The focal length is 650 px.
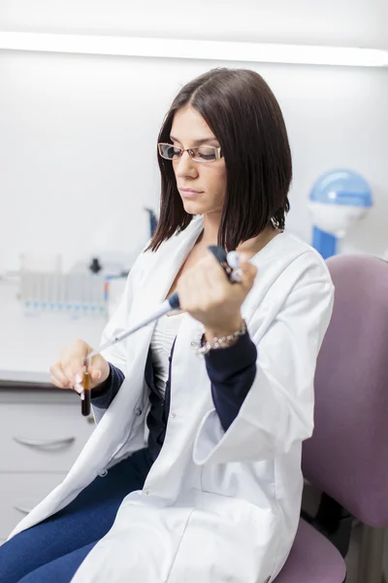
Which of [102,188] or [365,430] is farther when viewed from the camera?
[102,188]

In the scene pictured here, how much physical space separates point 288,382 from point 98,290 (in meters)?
1.04

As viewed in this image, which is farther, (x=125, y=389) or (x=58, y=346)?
(x=58, y=346)

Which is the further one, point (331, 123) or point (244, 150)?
point (331, 123)

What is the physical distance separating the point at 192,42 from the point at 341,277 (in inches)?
36.0

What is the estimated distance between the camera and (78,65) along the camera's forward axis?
1.95 meters

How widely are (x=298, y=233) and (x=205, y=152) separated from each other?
103cm

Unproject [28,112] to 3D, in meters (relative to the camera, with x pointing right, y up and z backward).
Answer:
(-0.51, 0.55, -1.99)

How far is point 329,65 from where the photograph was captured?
194 centimetres

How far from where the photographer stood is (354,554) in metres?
1.41

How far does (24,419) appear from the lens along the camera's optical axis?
1467mm

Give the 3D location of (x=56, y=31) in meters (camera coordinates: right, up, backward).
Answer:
(-0.41, 0.77, -1.92)

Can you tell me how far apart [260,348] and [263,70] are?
1.21 meters

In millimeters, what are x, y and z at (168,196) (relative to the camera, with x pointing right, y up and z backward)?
(-50, 184, -1263)

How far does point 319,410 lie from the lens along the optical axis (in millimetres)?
1239

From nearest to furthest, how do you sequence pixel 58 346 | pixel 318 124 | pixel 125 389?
pixel 125 389 < pixel 58 346 < pixel 318 124

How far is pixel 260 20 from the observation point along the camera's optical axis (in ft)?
6.26

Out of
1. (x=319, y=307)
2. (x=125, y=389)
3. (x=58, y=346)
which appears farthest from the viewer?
(x=58, y=346)

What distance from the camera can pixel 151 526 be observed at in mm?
1012

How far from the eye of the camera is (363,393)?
1.14 metres

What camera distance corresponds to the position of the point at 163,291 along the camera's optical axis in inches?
48.1

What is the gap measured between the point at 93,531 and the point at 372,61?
149 cm

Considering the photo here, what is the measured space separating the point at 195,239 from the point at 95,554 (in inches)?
24.3
